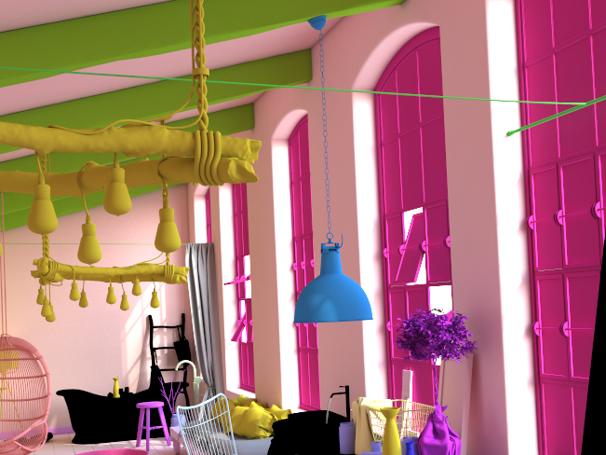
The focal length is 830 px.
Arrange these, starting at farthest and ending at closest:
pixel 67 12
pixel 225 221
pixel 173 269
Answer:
pixel 225 221 → pixel 173 269 → pixel 67 12

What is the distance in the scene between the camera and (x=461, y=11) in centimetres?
501

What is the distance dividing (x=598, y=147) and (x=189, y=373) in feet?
32.8

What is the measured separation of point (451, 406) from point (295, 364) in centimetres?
391

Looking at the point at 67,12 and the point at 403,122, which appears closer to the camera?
the point at 67,12

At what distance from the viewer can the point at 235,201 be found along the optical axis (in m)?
11.3

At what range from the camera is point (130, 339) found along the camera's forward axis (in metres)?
12.9

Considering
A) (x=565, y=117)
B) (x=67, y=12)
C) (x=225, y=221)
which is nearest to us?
(x=565, y=117)

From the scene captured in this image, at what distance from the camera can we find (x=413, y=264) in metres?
6.01

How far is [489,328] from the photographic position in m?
4.71

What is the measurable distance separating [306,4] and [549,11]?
161 cm

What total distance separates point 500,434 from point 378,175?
8.77 ft

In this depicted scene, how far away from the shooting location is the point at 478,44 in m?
4.82

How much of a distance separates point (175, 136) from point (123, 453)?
22.5 ft

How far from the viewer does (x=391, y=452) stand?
15.0ft

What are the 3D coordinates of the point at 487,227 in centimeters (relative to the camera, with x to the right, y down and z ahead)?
(106, 0, 473)

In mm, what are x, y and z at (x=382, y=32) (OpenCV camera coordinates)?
(579, -1420, 6108)

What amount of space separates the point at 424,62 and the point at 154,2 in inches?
77.3

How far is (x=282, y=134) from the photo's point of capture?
8.85 m

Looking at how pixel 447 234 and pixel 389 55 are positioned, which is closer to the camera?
pixel 447 234

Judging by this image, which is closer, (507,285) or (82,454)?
(507,285)

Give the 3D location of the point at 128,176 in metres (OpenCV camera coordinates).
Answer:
(-0.71, -0.20, 3.39)

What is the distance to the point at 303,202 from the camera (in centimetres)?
854
